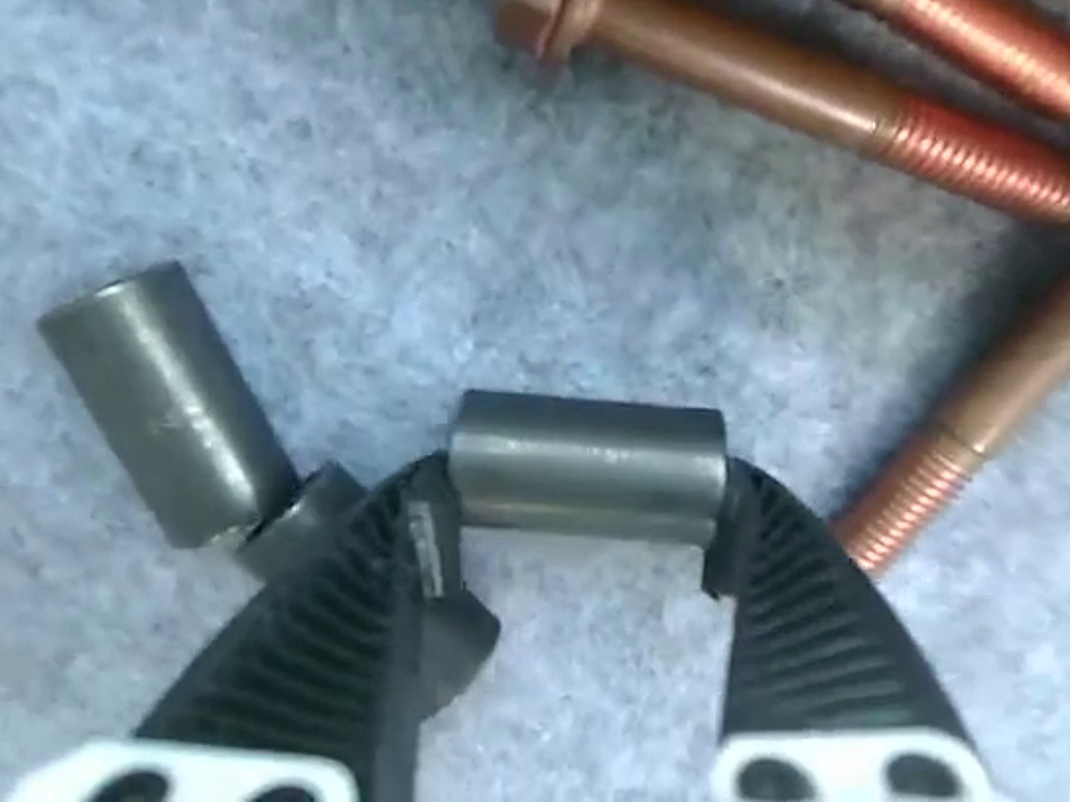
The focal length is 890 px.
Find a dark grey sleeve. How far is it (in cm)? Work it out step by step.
Position in the image: (588, 462)
Edges: (447, 454), (728, 481)
Span in the image = √((728 - 447)² + (481 - 454)²) = 282 px
Real span ≈ 3.3 cm
Distance = focal length × real span / span in the image = 890 × 3.3 / 282 = 10.4 cm
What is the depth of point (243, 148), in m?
0.108
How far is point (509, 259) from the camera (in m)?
0.111
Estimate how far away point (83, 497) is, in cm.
12.1
